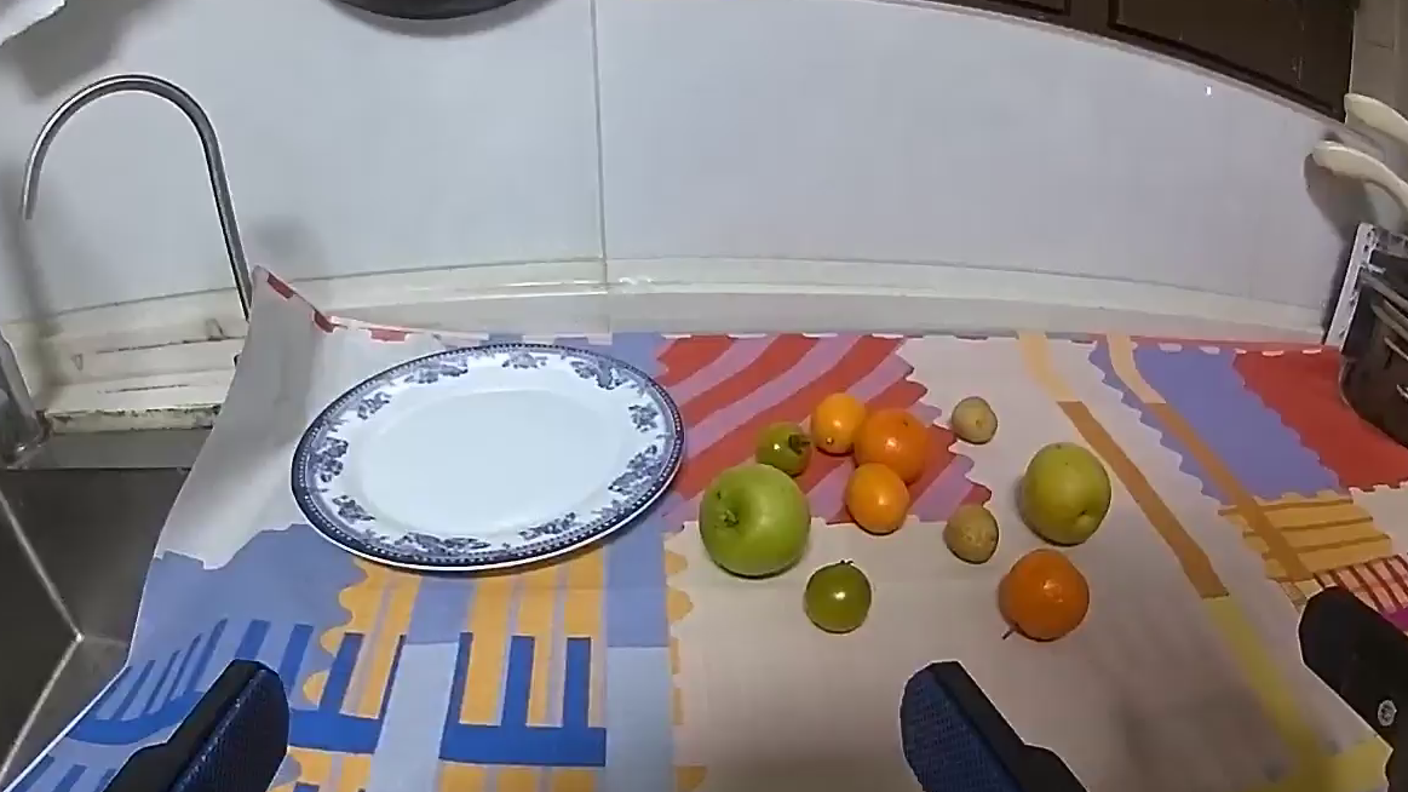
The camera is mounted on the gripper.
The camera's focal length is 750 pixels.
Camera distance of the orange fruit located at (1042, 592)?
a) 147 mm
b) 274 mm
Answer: b) 274 mm
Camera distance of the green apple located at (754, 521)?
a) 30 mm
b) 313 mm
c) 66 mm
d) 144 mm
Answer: b) 313 mm
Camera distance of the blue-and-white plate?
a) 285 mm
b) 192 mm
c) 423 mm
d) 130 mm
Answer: c) 423 mm
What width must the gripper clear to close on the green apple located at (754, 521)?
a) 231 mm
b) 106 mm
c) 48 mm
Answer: c) 48 mm
